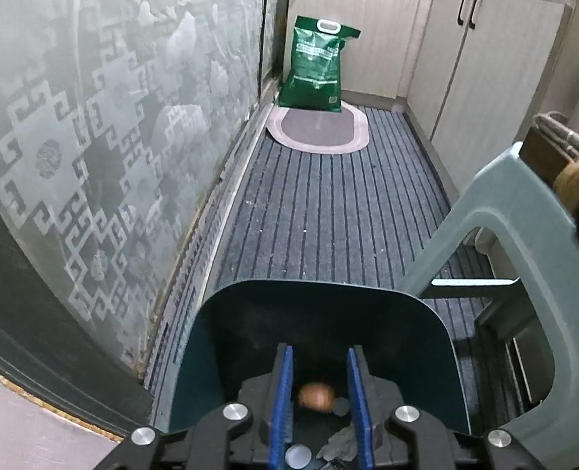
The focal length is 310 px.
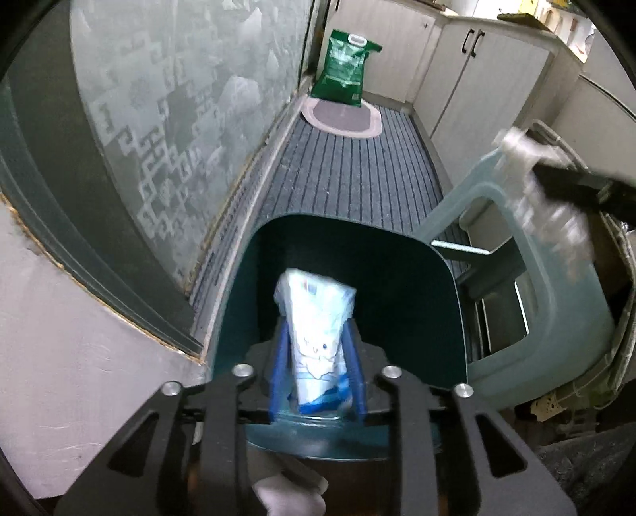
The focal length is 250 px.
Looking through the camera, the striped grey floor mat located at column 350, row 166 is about 78.0 centimeters away.
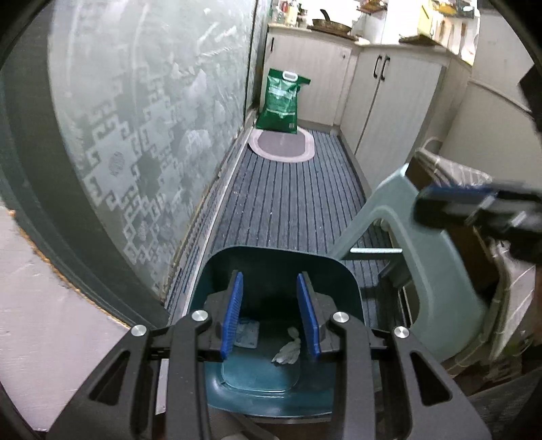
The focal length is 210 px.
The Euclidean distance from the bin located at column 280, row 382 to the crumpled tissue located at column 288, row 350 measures 8.4 centimeters.
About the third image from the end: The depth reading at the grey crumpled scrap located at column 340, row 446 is 37.5 centimeters.
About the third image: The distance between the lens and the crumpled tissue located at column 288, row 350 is 42.5 centimeters.
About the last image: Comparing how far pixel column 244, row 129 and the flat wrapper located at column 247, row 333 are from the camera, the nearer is the flat wrapper located at column 247, row 333.
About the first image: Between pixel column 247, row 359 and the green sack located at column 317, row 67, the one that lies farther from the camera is the green sack located at column 317, row 67.
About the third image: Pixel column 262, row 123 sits 122.5 centimeters from the camera.
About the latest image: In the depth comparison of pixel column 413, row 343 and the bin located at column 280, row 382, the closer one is pixel column 413, row 343.
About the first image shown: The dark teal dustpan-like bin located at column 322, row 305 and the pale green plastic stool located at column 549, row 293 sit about 19.9 centimeters from each other.
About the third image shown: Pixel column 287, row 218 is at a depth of 74.6 centimeters.
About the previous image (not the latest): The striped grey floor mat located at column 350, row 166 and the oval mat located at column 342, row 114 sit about 43.8 centimeters from each other.
